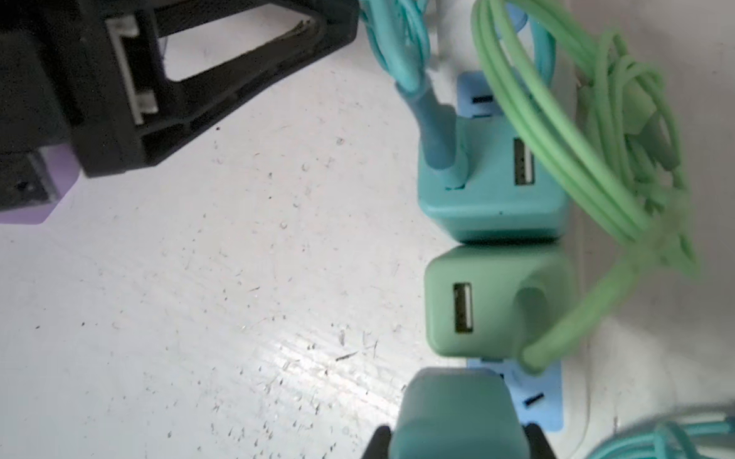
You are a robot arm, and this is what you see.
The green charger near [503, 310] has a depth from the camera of 10.6cm.
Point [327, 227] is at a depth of 21.2cm.
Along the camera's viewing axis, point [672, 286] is 14.6cm out.
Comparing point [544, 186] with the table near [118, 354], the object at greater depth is the table near [118, 354].
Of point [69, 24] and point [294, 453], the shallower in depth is point [69, 24].
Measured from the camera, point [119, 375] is 26.8cm away.
